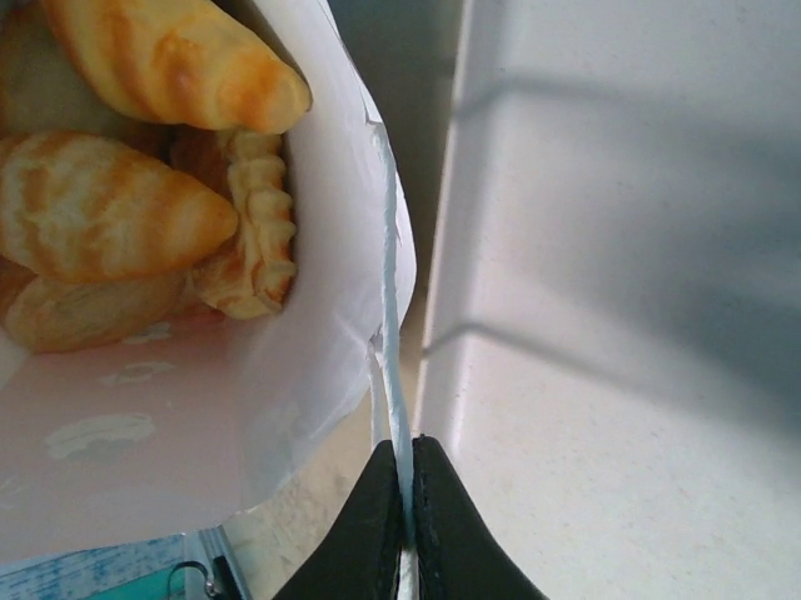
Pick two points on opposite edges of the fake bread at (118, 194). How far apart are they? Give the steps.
Actual span ≈ 5.6 cm
Endpoints: (118, 143), (118, 280)
Apparent span = 280 − 143 = 137 px
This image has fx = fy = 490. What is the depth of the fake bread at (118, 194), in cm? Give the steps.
Distance from the camera = focal length × actual span / apparent span = 490 × 5.6 / 137 = 20.0 cm
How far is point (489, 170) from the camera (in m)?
0.136
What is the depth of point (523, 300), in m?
0.130
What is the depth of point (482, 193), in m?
0.139
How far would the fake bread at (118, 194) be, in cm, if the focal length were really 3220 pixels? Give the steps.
Distance from the camera = focal length × actual span / apparent span = 3220 × 5.6 / 137 = 131.6 cm
